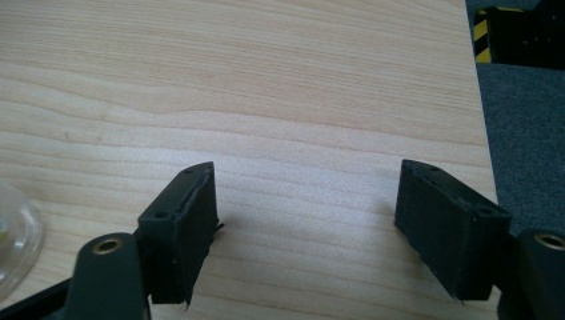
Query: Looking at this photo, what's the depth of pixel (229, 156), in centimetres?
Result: Approximately 12.3 centimetres
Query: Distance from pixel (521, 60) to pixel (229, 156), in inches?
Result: Approximately 51.7 inches
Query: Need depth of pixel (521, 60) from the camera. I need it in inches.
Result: Approximately 40.6 inches
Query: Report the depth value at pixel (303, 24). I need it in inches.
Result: Approximately 6.5 inches
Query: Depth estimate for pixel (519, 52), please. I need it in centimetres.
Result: Approximately 104.9 centimetres
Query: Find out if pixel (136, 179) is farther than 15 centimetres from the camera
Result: No
